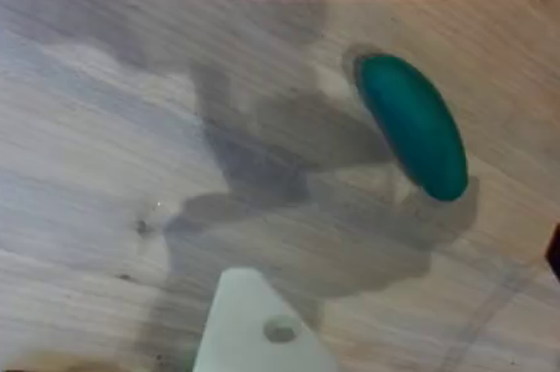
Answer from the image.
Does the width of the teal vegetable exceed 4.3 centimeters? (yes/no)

No.

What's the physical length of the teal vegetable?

It measures roughly 8.8 centimeters.

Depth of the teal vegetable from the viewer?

Somewhere near 21.8 centimeters.

